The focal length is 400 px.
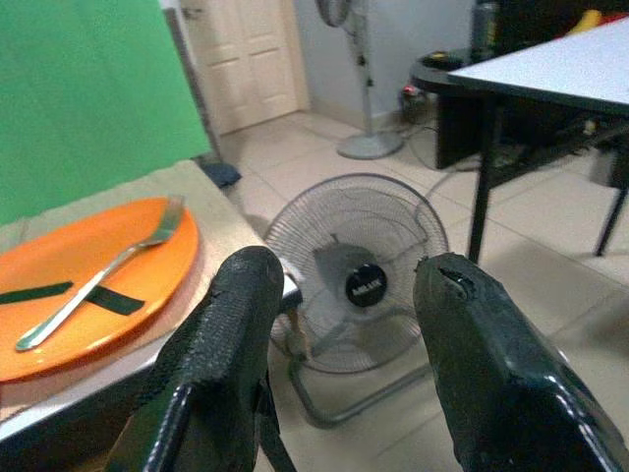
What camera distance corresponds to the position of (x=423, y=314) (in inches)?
3.75

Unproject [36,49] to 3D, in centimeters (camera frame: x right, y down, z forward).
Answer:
(-30.1, -20.2, 42.7)

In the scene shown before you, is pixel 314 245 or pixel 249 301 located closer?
pixel 249 301

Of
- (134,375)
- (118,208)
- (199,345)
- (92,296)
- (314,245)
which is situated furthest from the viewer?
(314,245)

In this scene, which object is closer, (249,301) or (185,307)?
(249,301)

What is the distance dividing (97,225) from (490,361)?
0.436m

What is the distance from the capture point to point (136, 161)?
532 mm

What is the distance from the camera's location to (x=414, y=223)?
0.879m

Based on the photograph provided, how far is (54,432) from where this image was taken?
0.771 feet

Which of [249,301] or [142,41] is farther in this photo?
[142,41]

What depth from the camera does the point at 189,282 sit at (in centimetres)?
31.3

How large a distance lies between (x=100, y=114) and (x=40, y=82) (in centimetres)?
6.5

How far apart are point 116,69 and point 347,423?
0.814 m

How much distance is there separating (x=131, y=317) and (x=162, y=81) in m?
0.341

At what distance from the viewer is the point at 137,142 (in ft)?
1.703

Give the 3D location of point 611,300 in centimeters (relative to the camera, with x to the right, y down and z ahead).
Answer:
(78.4, 16.6, 107.2)

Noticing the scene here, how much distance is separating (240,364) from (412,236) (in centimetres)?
85.4

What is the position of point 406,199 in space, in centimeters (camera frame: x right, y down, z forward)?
(18.8, -8.3, 86.0)

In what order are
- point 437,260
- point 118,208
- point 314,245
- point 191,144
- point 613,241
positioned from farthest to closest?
point 613,241
point 314,245
point 191,144
point 118,208
point 437,260

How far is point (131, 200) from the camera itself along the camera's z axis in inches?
19.25

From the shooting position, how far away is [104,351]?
25.9cm

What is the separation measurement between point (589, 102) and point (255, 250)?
1.898 ft

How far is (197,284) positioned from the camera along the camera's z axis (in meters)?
0.315
